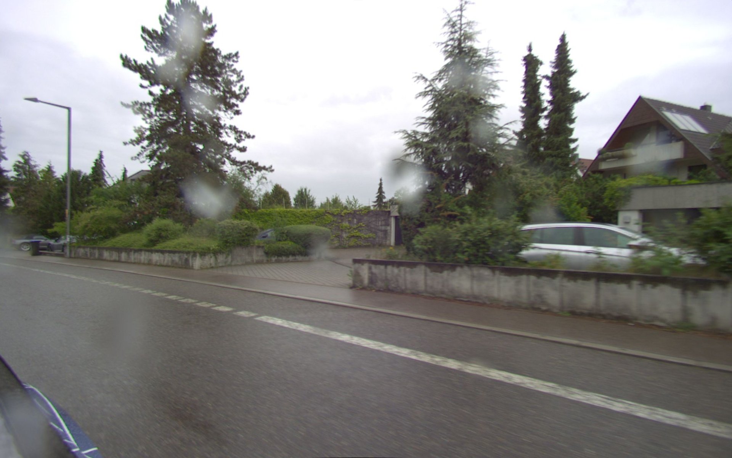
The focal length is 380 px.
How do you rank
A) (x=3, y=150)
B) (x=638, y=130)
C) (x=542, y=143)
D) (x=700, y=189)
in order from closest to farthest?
(x=700, y=189)
(x=542, y=143)
(x=638, y=130)
(x=3, y=150)

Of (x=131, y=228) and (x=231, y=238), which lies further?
(x=131, y=228)

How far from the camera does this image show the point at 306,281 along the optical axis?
33.7 ft

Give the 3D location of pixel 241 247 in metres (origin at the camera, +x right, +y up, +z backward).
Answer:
(-4.66, -0.75, -14.94)

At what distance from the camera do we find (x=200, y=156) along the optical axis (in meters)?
21.1

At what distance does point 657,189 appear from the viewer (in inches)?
530

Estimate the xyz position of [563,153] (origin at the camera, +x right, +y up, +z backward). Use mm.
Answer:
(12900, 4570, -24178)

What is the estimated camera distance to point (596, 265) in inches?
233

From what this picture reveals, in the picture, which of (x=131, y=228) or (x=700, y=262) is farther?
(x=131, y=228)

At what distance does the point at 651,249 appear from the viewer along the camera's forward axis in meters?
6.32

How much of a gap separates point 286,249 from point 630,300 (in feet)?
43.9

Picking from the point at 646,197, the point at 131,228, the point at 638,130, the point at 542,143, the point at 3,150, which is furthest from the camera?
the point at 3,150

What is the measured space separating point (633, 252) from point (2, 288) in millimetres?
15428

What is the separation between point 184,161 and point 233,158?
12.2 feet

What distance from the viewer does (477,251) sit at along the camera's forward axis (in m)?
7.00

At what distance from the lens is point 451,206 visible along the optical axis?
14012 mm

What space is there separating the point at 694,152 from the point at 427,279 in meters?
25.0

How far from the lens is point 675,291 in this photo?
16.6 ft

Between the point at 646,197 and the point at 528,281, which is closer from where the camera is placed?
the point at 528,281

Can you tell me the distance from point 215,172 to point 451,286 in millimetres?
20757

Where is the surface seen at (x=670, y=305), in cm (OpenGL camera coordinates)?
(415, -101, -509)

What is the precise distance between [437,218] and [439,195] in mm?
982

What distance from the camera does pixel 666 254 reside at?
5448 mm
